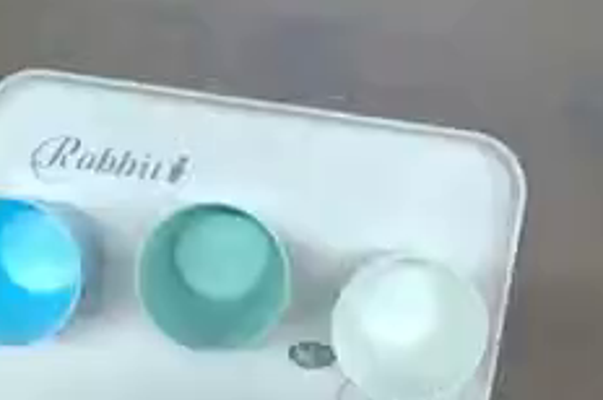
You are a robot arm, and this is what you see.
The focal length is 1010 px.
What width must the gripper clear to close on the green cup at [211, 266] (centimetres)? 8.1 centimetres
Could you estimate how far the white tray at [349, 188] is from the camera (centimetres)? 57.0 centimetres
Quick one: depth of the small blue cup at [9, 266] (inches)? 21.2 inches
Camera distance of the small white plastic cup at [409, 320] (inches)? 22.8 inches
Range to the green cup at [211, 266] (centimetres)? 55.3 centimetres
